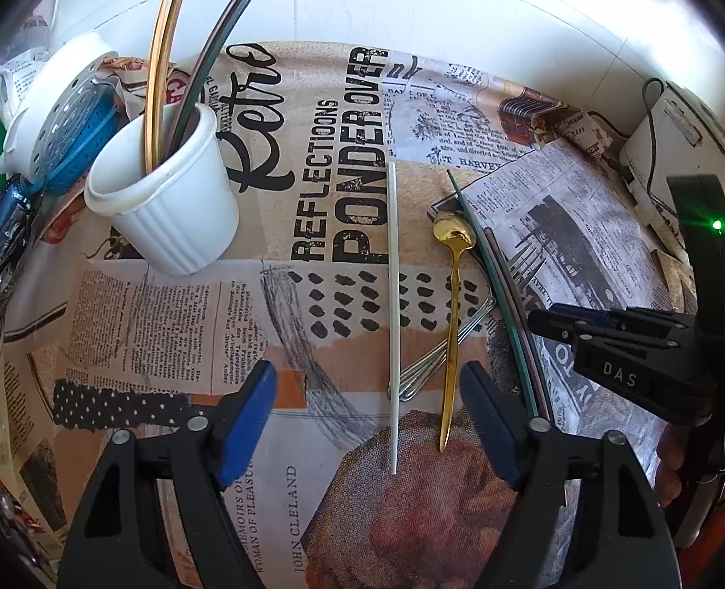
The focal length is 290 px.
Prompt: What's the depth of the gold spoon at (x=453, y=316) in this frame in mm? Answer in JSON.
Response: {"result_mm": 188}

Prompt: What's the depth of the newspaper-print cloth at (x=320, y=183) in this frame in mm? Answer in JSON.
Response: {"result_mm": 223}

Prompt: Quick one: depth of the white chopstick at (x=392, y=316) in mm? Answer in JSON.
Response: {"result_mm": 184}

Prompt: Quick one: the white ribbed cup at (x=168, y=193) nearer the lens than the surface at (x=357, y=406)? Answer in JSON.
Response: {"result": true}

Prompt: Based on this photo, what's the distance between the white ribbed cup at (x=168, y=193) and the surface at (x=357, y=406) in mm? Answer in JSON.
Response: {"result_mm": 155}

